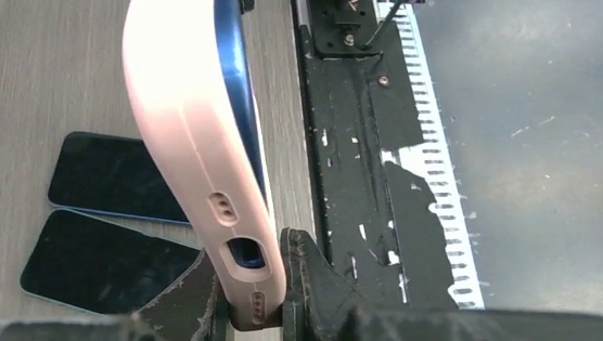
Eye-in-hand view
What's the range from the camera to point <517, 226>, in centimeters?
Maybe 43.9 cm.
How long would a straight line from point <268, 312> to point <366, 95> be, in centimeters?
Roughly 39.5 cm.
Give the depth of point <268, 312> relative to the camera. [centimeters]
Maybe 9.4 cm.
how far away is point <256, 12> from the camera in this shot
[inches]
Maybe 19.3 in.
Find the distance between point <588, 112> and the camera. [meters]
I'd say 0.506 m.
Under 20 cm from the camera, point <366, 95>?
No.
